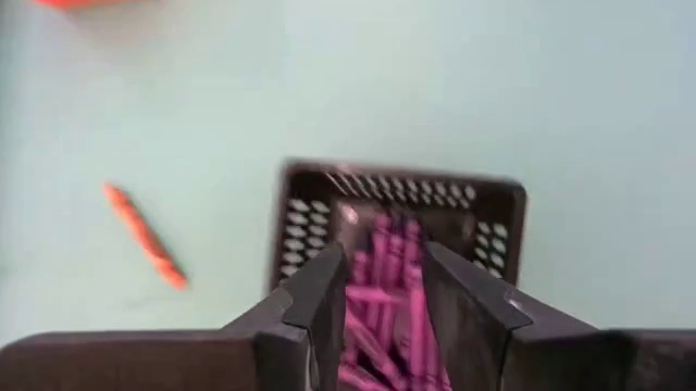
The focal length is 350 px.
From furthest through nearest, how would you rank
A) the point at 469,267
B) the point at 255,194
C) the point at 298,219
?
the point at 255,194
the point at 298,219
the point at 469,267

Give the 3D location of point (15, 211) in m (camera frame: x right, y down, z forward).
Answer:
(-0.270, 0.010, 0.280)

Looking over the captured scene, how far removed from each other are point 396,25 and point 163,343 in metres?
0.240

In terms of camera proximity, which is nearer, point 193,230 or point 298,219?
point 298,219

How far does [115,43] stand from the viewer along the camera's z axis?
0.896 feet

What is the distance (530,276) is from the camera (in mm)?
205

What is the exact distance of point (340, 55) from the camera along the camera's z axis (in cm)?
23.7

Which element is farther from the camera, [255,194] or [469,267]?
[255,194]

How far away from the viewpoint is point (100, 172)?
10.55 inches

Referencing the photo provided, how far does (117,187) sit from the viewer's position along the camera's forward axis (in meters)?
0.264

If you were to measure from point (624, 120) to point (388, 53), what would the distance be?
14.5cm

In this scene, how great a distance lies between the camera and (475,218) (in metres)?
0.194

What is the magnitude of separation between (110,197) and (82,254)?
50 mm

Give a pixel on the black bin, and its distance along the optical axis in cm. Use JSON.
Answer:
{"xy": [397, 222], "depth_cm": 20.5}

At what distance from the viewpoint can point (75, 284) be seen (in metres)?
0.265

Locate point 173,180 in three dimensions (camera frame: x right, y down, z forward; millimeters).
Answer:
(-129, -13, 255)

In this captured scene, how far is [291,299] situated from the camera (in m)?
0.069

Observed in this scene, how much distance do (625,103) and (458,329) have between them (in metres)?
0.202
